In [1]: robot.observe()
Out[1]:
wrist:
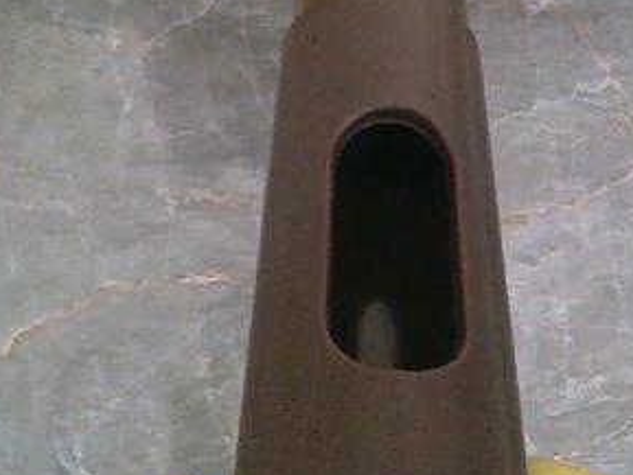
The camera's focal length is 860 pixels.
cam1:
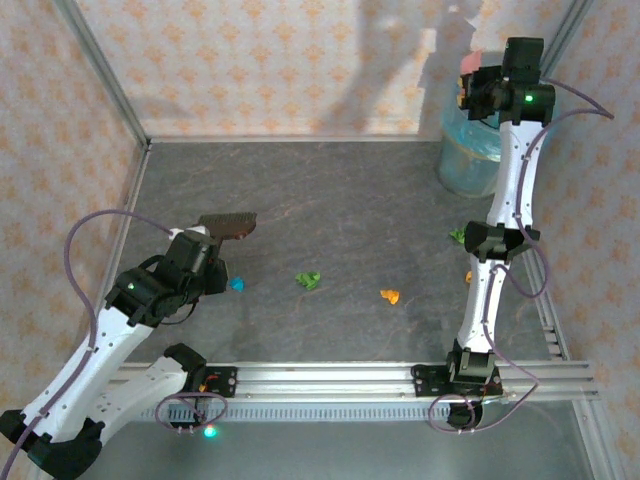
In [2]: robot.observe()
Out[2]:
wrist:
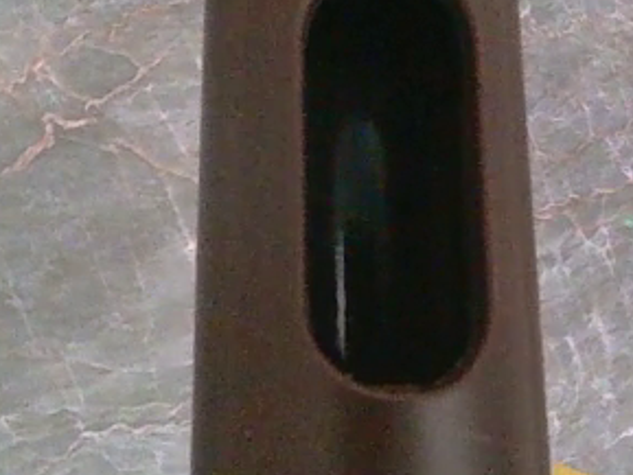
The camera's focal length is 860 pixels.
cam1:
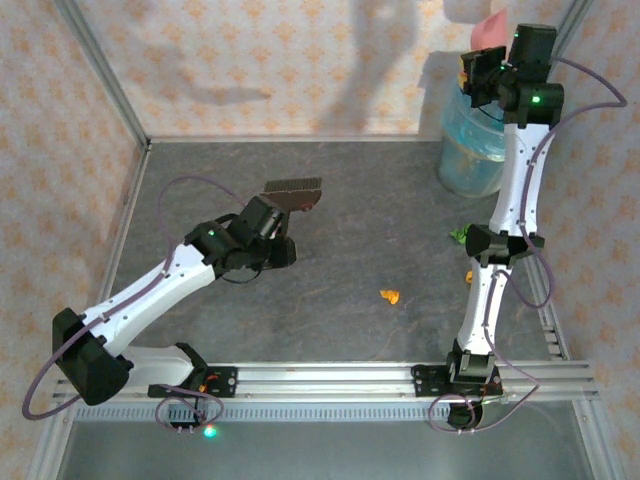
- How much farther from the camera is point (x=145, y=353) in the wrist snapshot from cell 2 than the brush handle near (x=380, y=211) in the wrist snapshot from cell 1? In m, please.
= 0.179
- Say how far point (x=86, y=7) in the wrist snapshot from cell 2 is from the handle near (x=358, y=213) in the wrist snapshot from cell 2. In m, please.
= 0.204
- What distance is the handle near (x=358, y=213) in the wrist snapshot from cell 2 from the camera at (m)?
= 0.064
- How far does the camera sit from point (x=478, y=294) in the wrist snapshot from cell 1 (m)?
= 0.075
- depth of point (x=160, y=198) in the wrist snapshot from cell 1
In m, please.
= 0.289
